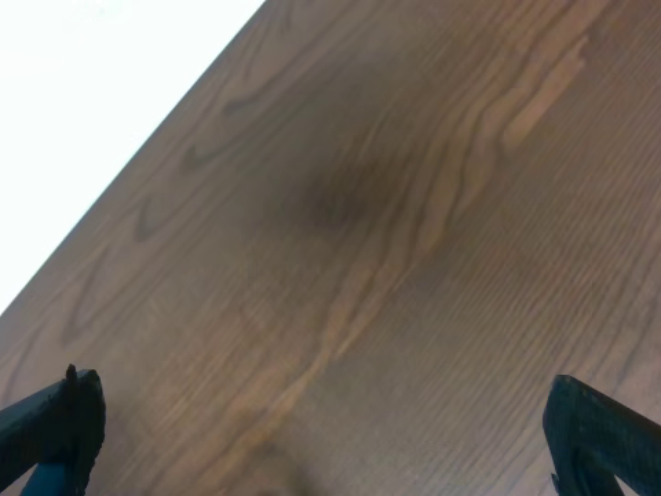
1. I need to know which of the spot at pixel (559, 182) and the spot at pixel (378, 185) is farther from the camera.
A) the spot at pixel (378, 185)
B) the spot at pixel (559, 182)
A)
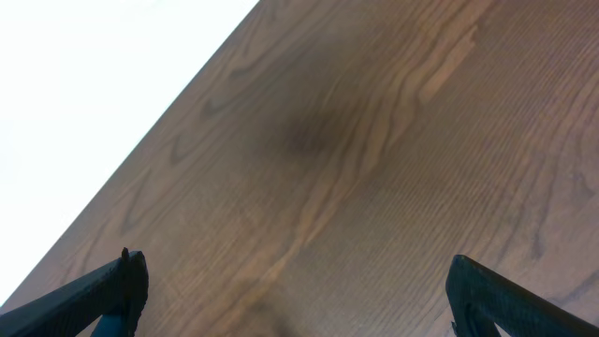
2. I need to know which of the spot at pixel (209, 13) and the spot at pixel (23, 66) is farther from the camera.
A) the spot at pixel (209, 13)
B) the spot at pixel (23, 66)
A)
